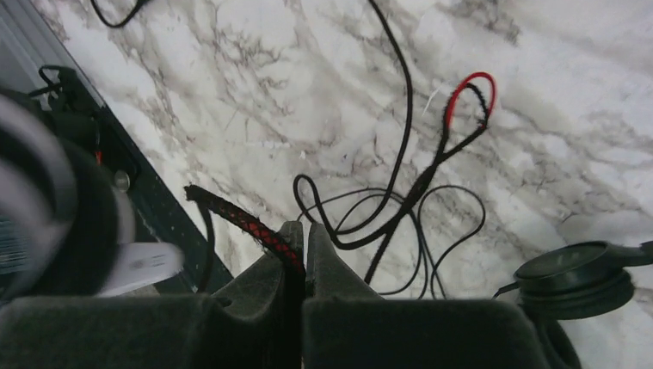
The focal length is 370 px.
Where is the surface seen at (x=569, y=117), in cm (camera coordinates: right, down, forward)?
(18.2, -5.0, 28.1)

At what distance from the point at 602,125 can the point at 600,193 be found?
51mm

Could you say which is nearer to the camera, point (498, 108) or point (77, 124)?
point (498, 108)

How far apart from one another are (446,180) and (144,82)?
38.3 cm

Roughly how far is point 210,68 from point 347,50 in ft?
0.542

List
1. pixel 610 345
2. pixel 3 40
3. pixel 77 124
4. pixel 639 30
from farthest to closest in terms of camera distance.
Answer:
1. pixel 3 40
2. pixel 77 124
3. pixel 610 345
4. pixel 639 30

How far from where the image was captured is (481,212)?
31.8cm

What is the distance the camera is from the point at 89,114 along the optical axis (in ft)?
1.646

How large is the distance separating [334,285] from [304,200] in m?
0.310

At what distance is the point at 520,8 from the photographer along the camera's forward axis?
282 mm

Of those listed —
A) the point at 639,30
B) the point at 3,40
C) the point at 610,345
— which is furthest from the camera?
the point at 3,40

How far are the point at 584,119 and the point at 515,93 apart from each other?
2.02 inches

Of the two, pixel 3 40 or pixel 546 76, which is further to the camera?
pixel 3 40

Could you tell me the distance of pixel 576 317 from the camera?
0.243 m

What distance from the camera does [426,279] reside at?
0.347m

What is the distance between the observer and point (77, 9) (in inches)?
19.51

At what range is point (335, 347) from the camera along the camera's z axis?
3.1cm

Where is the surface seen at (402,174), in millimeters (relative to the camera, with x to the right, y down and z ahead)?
(69, -9, 342)

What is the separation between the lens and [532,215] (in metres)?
0.302

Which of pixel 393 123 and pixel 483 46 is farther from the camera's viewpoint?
pixel 393 123

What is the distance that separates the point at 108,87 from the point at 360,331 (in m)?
0.567

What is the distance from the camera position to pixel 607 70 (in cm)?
26.6

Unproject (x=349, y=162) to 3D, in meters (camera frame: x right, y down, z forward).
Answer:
(0.022, -0.021, 0.363)
